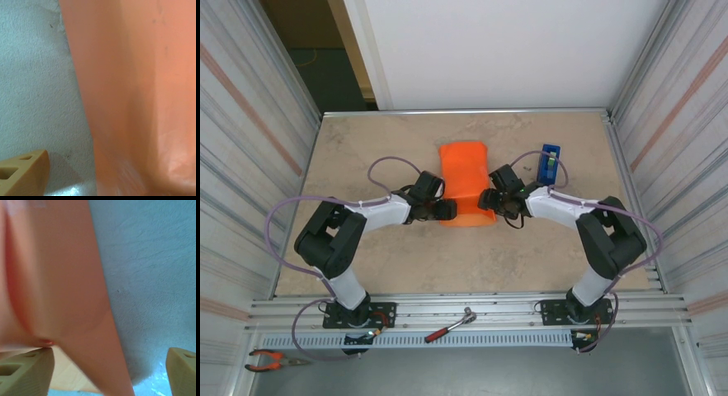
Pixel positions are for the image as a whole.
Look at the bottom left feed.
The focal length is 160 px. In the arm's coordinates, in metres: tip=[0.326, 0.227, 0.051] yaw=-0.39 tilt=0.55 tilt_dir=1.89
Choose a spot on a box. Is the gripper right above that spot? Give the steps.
Box: pixel (71, 376)
Spot straight below the gripper: (128, 336)
Offset right in the picture ≈ -0.054 m
Offset up in the picture ≈ -0.044 m
Picture right, in the arm's axes = (cos(yaw), sin(yaw)) = (cos(-0.39), sin(-0.39)) = (0.925, -0.380)
Picture up, in the arm's axes = (-sin(yaw), cos(yaw)) = (0.380, 0.925)
Move = offset right × picture right + offset up × picture up = -0.054 × (0.925, -0.380) + (-0.044) × (0.380, 0.925) = (-0.067, -0.020) m
Target = tip + move = (0.326, 0.227) + (-0.067, -0.020) = (0.259, 0.207) m
Length of the move = √((-0.067)² + (-0.020)²) = 0.070 m
Lined up (within 0.02 m)? 0.070 ≥ 0.02, so no
